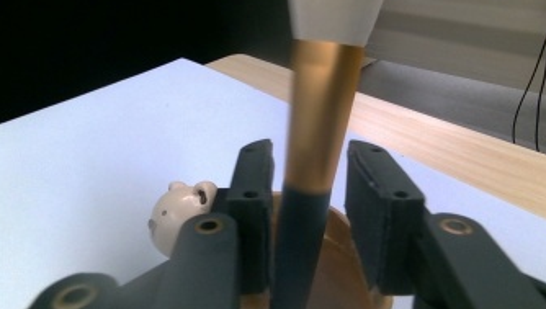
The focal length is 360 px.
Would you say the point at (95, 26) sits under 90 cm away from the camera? yes
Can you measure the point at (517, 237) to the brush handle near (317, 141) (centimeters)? 18.4 cm
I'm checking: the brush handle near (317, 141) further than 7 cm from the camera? yes
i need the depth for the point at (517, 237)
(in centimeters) 20.5 cm
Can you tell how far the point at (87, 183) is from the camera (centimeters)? 30.3 cm
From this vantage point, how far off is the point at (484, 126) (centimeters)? 140.2 cm
